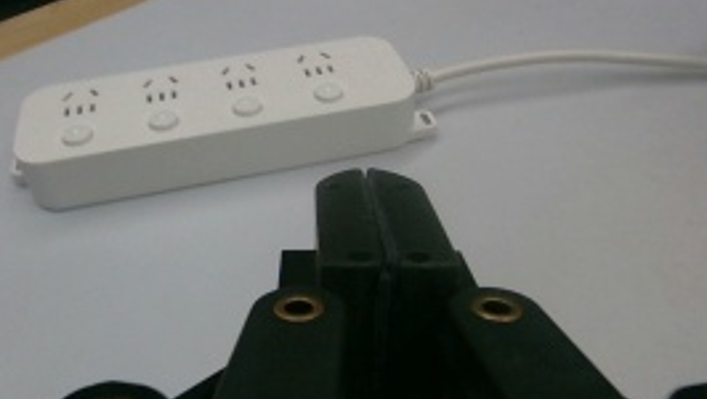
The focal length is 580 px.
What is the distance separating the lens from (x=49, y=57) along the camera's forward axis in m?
0.396

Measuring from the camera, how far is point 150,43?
40.5 cm

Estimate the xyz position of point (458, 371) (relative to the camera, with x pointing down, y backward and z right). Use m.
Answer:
(0.022, -0.073, 0.013)

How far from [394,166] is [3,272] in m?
0.199

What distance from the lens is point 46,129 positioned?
0.282 m

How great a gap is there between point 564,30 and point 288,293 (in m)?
0.385

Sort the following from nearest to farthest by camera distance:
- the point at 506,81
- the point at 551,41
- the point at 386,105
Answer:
1. the point at 386,105
2. the point at 506,81
3. the point at 551,41

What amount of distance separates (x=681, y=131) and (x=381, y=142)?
0.167m

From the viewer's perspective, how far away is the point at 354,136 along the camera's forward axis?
0.307m

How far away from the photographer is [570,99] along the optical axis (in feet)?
1.159

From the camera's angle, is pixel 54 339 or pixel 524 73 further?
pixel 524 73

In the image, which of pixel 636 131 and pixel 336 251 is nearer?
pixel 336 251

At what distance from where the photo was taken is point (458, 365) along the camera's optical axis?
7.3cm

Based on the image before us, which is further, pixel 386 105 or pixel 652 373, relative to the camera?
pixel 386 105

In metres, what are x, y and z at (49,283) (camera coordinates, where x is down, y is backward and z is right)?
(0.038, -0.256, -0.140)

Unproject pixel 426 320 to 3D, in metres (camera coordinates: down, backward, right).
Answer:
(0.018, -0.083, 0.011)

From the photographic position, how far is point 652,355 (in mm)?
229

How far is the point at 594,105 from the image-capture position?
0.349m

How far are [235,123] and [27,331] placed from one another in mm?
134

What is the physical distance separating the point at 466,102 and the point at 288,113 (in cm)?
11.6

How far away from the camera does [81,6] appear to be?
19.25 inches

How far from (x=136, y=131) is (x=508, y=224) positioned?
0.187 metres

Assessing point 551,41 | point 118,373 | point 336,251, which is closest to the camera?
point 336,251
